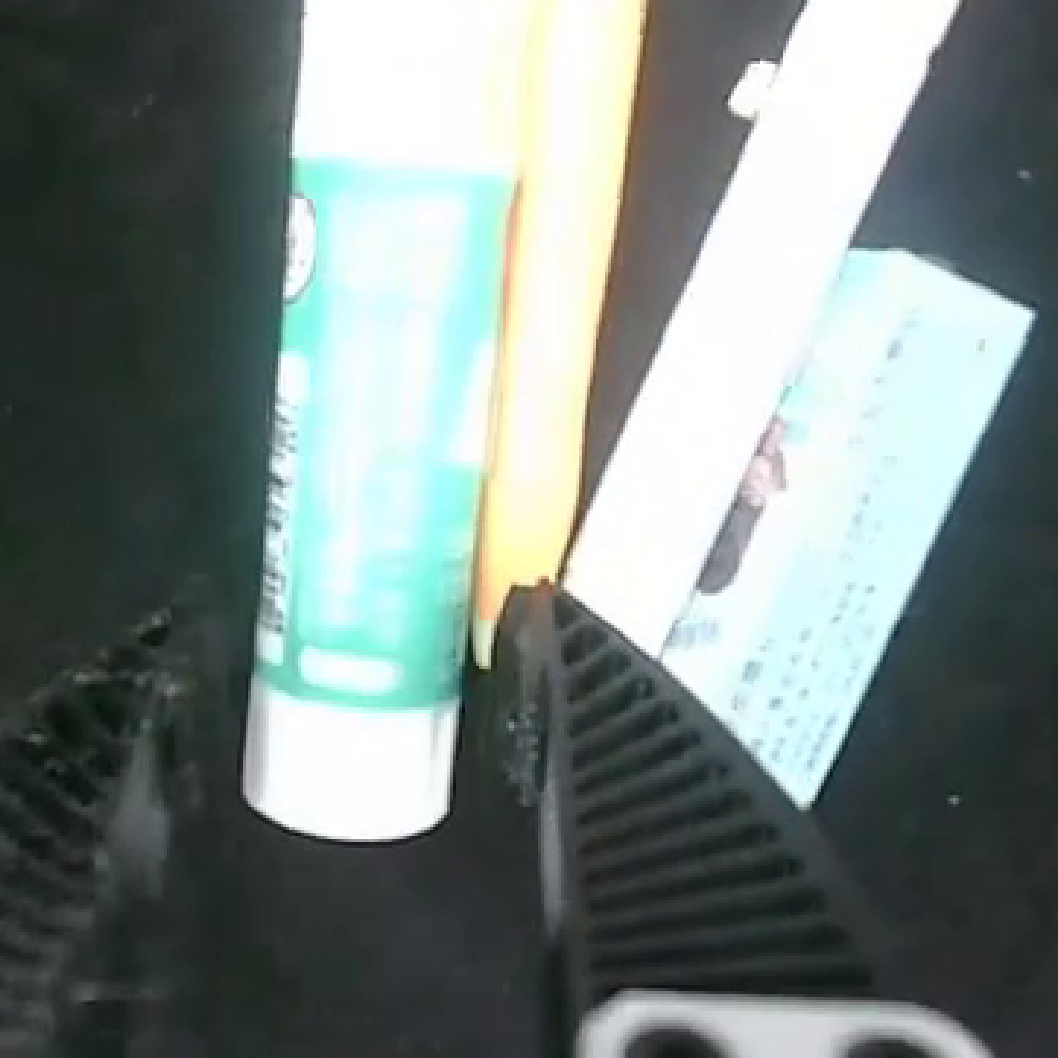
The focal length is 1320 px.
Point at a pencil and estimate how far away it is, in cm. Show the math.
Location: (583, 127)
Edge pixels: (514, 215), (616, 226)
Size in the image = sqrt((616 - 514)^2 + (226 - 215)^2) = 103 px
Real size ≈ 1.0 cm
Depth = focal length * real size / size in the image = 1320 * 1.0 / 103 = 12.8 cm
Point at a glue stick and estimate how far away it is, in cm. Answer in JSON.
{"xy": [381, 366], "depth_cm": 11.9}
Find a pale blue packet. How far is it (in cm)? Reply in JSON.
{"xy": [857, 510], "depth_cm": 12.2}
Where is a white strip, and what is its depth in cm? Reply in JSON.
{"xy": [828, 156], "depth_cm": 12.0}
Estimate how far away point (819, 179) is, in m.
0.120
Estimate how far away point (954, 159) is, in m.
0.132
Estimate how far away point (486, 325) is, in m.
0.123
